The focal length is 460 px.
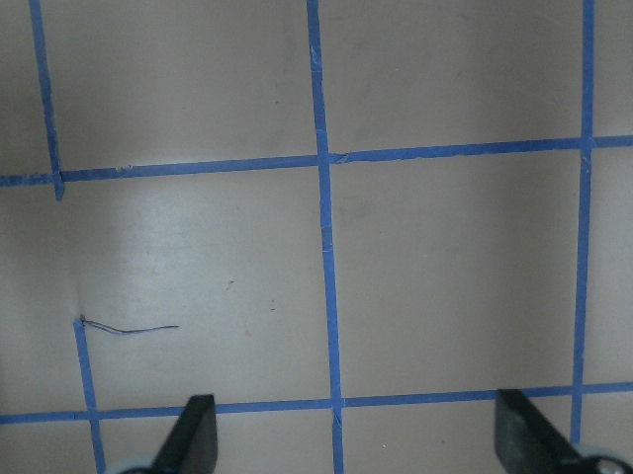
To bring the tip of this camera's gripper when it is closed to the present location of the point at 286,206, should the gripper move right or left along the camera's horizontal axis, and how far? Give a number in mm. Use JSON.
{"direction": "left", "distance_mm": 44}

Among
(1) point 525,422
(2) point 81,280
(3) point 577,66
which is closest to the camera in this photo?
(1) point 525,422

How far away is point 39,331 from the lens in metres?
0.446

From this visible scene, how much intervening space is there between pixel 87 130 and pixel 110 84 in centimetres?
4.7

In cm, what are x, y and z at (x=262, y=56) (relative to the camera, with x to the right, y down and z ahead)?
(-5.3, -15.7, 40.4)

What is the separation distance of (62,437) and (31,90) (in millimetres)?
344

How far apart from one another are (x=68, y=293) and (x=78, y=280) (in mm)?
17

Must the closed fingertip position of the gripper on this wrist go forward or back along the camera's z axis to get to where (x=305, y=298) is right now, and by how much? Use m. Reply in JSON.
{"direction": "forward", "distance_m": 0.281}

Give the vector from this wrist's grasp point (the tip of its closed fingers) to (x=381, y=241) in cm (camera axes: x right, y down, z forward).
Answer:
(4.5, -5.3, 27.2)

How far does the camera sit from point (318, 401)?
1.505 feet

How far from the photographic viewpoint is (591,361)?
450 mm

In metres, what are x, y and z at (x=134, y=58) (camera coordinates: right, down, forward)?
(-0.167, -0.156, 0.404)

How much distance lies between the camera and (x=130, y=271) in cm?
43.6

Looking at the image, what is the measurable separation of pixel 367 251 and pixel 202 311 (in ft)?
0.557

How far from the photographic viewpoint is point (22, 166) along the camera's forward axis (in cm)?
42.0

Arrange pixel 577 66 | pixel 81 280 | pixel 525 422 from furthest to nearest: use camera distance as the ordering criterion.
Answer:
1. pixel 81 280
2. pixel 577 66
3. pixel 525 422

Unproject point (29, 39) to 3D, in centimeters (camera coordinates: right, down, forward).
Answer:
(-25.9, -17.3, 40.1)

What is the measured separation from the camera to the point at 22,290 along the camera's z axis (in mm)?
440

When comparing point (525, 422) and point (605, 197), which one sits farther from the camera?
point (605, 197)

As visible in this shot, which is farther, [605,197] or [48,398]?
[48,398]

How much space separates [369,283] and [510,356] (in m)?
0.159

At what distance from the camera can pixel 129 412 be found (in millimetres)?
460

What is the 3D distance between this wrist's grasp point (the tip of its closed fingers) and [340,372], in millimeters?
304

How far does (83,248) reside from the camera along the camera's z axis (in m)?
0.433

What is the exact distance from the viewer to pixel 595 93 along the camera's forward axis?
408 mm

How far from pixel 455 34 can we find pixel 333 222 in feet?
0.651
